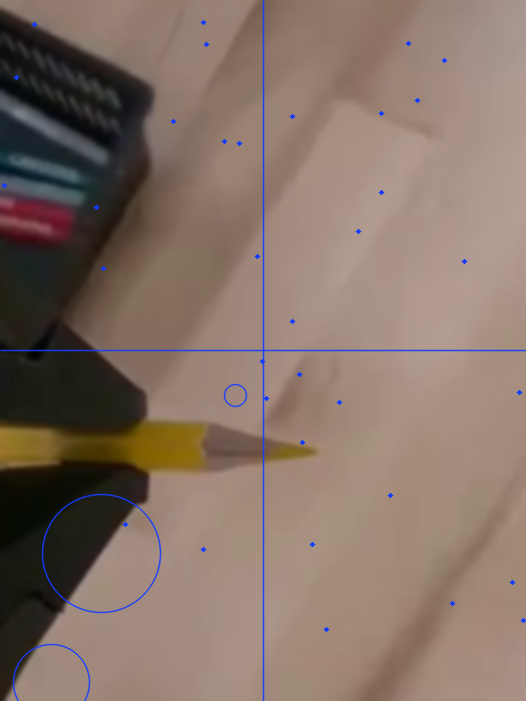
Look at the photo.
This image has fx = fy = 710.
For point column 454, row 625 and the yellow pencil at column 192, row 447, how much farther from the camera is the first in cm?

~15.1 cm.

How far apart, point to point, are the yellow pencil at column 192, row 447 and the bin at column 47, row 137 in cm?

~23.8 cm.

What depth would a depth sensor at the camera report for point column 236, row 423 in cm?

~27.7 cm.

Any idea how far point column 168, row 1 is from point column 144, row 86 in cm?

~8.6 cm.

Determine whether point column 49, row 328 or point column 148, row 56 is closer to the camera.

Point column 49, row 328.

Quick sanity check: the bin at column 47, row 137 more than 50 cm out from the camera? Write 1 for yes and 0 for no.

0

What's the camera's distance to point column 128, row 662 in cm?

~27.1 cm.

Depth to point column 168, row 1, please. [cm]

~30.6 cm.

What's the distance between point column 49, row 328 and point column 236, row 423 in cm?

~20.8 cm.

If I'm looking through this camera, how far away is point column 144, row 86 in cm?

~24.3 cm.

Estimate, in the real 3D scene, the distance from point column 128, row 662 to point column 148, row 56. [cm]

~24.8 cm.

